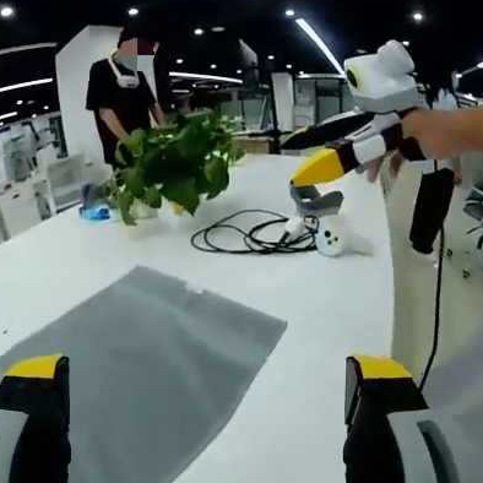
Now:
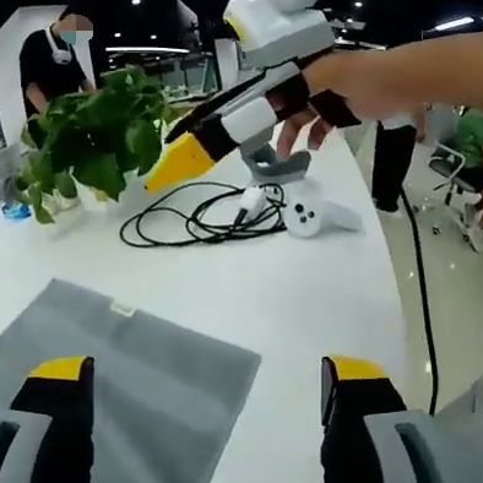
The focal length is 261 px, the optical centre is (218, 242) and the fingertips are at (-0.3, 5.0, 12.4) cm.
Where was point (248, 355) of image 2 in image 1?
[279, 322]
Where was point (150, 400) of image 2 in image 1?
[209, 342]
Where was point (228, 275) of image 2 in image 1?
[273, 276]
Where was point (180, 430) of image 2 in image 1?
[227, 362]
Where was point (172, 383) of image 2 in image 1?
[226, 333]
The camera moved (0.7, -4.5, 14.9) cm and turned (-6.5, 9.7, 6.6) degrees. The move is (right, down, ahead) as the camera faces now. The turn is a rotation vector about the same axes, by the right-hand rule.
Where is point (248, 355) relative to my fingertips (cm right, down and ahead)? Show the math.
In image 1: (279, 322)
Lens distortion: small
Corrected for the turn = (279, 322) rotated by (6.5, -9.7, -6.6) degrees = (239, 284)
Shift in y = 284 − 355 = -71 px
Pixels from centre = 284 − 242 = 42 px
Depth = (focal length × move down − pixels from centre × move ahead) / shift = (261 × (-4.5) − 42 × 14.9) / (-71) = (-1174.5 − 625.8) / (-71) = -1800.3 / (-71) = 25.4 cm
Right of the camera ≈ 3.2 cm
Down from the camera ≈ 11.9 cm
Offset = (right, down, depth) − fingertips = (3.2, 11.9, 25.4) − (-0.3, 5.0, 12.4) = (3.5, 6.9, 13.0) cm
If I closed now, would that point be between the fingertips? no
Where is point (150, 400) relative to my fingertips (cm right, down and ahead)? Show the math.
In image 1: (209, 342)
Lens distortion: too large to triangulate
Depth by eye ≈ 21.1 cm
Right of the camera ≈ -6.6 cm
Down from the camera ≈ 15.2 cm
Offset = (right, down, depth) − fingertips = (-6.6, 15.2, 21.1) − (-0.3, 5.0, 12.4) = (-6.3, 10.2, 8.7) cm
If I closed now, would that point be between the fingertips? no
